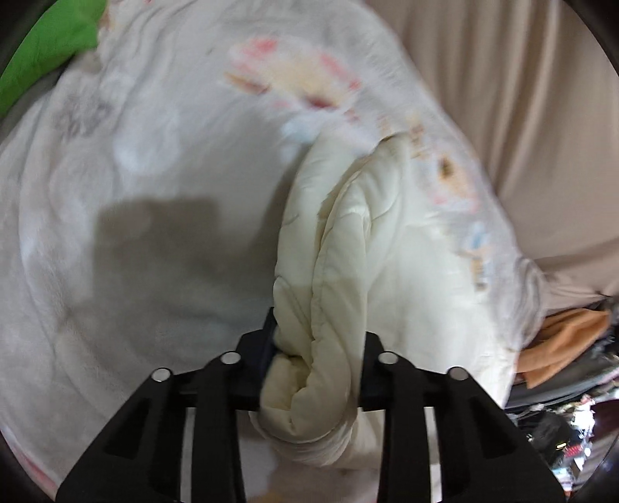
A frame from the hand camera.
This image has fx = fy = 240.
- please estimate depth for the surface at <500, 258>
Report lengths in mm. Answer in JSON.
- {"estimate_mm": 482}
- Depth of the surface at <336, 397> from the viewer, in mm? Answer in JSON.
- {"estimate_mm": 68}
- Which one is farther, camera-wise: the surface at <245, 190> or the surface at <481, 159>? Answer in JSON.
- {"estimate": "surface at <481, 159>"}
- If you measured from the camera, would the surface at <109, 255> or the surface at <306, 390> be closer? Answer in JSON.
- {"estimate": "surface at <306, 390>"}
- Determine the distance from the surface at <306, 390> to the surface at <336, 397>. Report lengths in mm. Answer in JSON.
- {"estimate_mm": 10}
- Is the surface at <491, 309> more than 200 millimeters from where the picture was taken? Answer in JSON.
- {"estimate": true}
